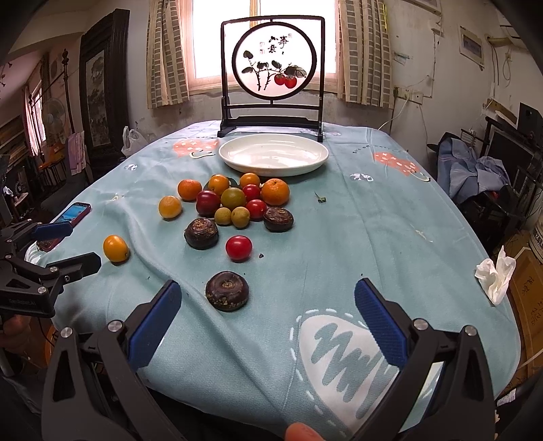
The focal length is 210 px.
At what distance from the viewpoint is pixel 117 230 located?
0.943 ft

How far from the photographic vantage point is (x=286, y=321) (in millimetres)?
173

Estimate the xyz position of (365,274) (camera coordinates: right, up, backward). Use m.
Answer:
(0.111, -0.061, -0.216)

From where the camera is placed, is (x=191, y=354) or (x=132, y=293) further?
(x=132, y=293)

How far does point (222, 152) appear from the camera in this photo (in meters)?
0.46

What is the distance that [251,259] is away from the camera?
245 mm

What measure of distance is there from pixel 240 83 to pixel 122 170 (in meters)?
0.50

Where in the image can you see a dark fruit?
(227,291)

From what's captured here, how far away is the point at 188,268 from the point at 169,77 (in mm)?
1422

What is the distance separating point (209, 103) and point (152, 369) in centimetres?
149.9

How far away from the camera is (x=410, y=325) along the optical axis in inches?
2.48

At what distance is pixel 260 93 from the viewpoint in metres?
0.64

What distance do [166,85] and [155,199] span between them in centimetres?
120.8

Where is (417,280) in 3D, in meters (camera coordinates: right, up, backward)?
(0.180, -0.071, -0.198)

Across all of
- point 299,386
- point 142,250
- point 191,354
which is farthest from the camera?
point 142,250

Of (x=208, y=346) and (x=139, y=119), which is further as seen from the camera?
(x=139, y=119)

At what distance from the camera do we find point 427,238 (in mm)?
251

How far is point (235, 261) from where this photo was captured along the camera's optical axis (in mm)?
243
